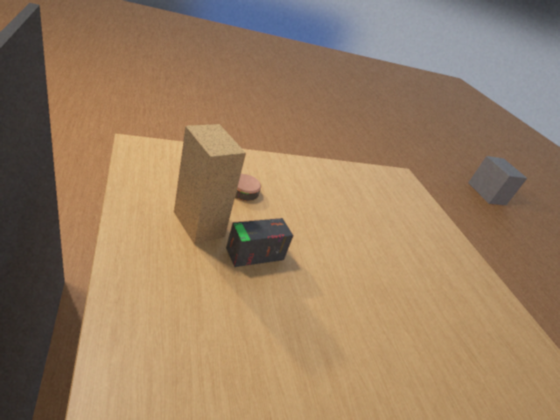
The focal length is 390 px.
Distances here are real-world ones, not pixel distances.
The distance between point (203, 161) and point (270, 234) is 21.1 cm.
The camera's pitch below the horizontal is 36 deg.
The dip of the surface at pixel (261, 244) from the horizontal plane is 90 deg.
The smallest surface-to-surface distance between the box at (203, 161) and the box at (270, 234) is 3.3 cm.
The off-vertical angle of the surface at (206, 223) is 0 deg.
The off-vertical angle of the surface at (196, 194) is 0 deg.
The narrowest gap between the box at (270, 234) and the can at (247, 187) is 15.7 cm.
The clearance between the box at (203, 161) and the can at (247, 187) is 9.5 cm.
